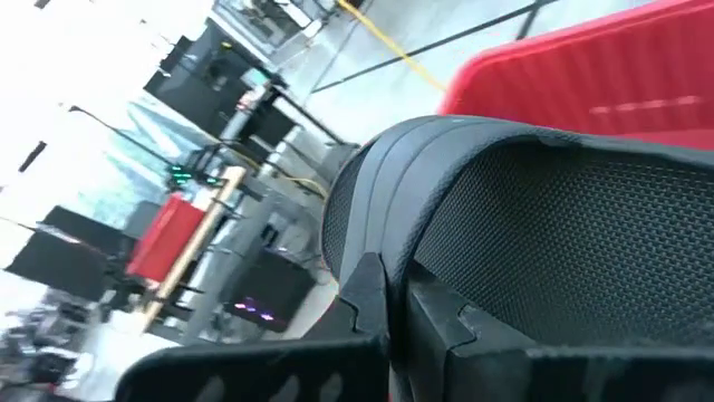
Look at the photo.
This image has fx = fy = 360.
The z-distance from the camera to the textured sole @ (558, 233) is 0.5 feet.
From where the picture was taken, the surface at (556, 197) is about 0.5 feet away.
The direct distance between the surface at (156, 114) and the surface at (556, 197) works out to 11.1 feet.
The distance of the textured sole @ (558, 233) from the surface at (211, 57) is about 8.8 feet.
The camera is separated from the surface at (156, 114) by 9.7 feet.
With the surface at (177, 290) set to zero depth, the surface at (124, 85) sits at 1.3 feet.
